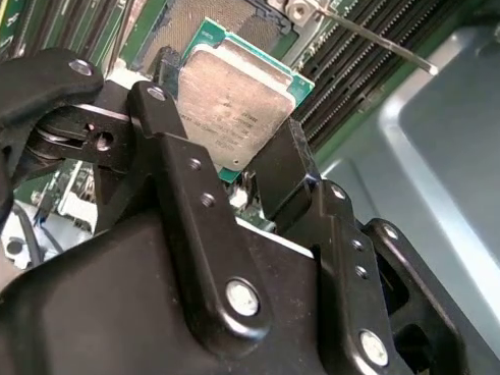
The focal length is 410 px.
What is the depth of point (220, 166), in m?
0.170
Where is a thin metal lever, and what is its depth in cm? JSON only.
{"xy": [374, 38], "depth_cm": 13.6}
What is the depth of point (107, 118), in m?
0.107
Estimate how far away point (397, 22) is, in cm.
17.8
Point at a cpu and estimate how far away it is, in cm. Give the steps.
Position in the image: (237, 108)
Edge pixels: (179, 74), (273, 134)
Apparent span = sqrt((273 - 179)**2 + (134 - 74)**2) = 112 px
Real span ~ 4.3 cm
Distance = focal length * real span / apparent span = 410 * 4.3 / 112 = 15.7 cm
